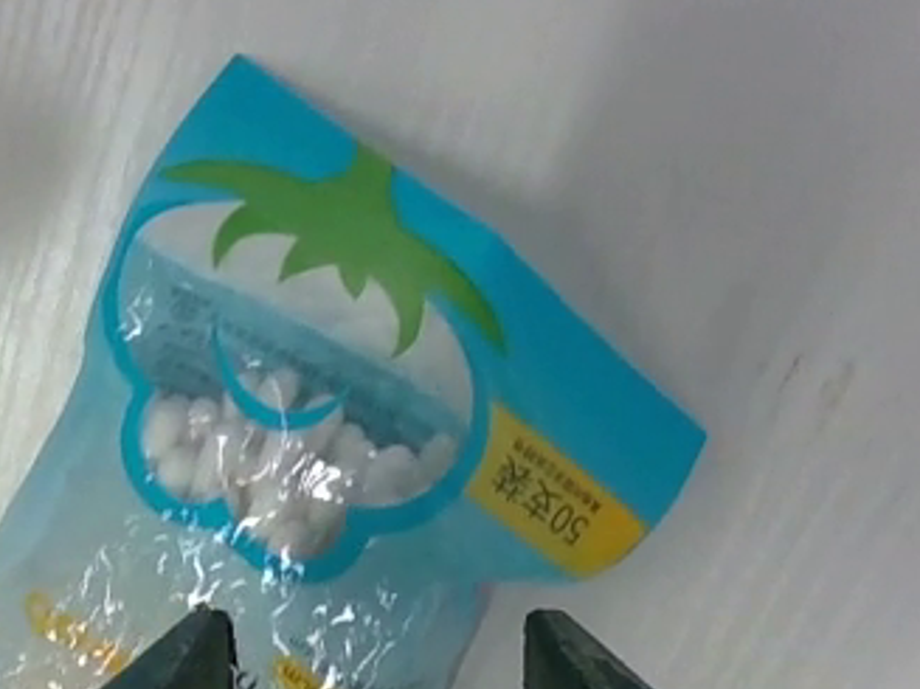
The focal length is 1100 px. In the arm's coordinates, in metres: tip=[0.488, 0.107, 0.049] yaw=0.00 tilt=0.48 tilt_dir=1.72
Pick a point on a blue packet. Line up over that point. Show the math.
Blue packet: at (305, 561)
Spot straight below the gripper: (384, 583)
Offset right in the picture ≈ -0.012 m
Offset up in the picture ≈ 0.002 m
Picture right, in the arm's axes = (cos(yaw), sin(yaw)) = (cos(0.00), sin(0.00)) = (1.000, 0.000)
Picture up, in the arm's axes = (-sin(yaw), cos(yaw)) = (0.000, 1.000)
Move = offset right · picture right + offset up · picture up = -0.012 · (1.000, 0.000) + 0.002 · (0.000, 1.000) = (-0.012, 0.002) m
Target = tip + move = (0.488, 0.107) + (-0.012, 0.002) = (0.476, 0.109) m
Distance to move = √((-0.012)² + 0.002²) = 0.012 m
Already lined up (within 0.02 m)? 0.012 < 0.02, so yes
